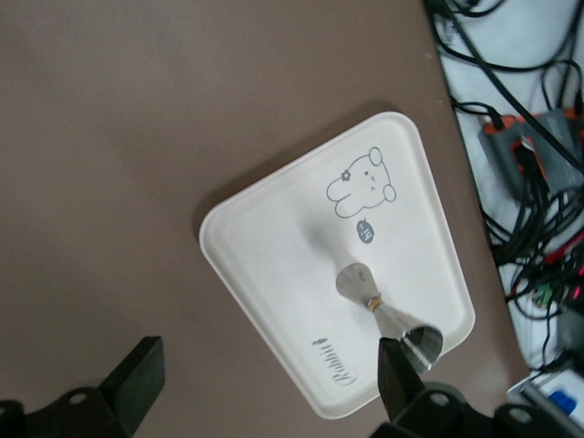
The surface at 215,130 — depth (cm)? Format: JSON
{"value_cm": 29.3}
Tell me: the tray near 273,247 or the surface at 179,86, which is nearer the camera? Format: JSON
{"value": "surface at 179,86"}
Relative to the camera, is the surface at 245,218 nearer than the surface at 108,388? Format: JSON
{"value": false}
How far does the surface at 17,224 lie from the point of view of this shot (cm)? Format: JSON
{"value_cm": 27.7}
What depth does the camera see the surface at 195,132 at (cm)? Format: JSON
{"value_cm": 28.9}
